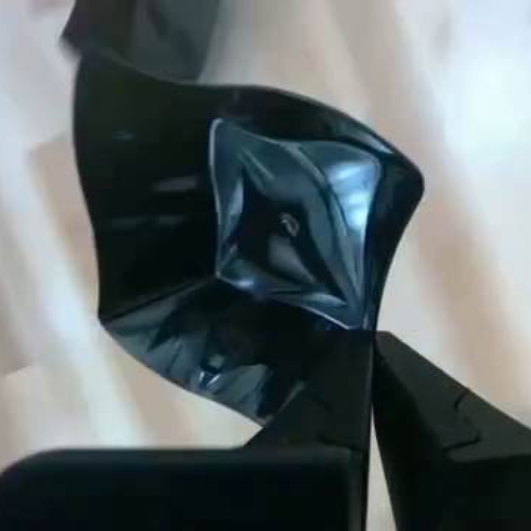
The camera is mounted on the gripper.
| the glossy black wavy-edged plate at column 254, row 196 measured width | 8 cm |
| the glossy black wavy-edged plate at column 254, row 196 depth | 12 cm |
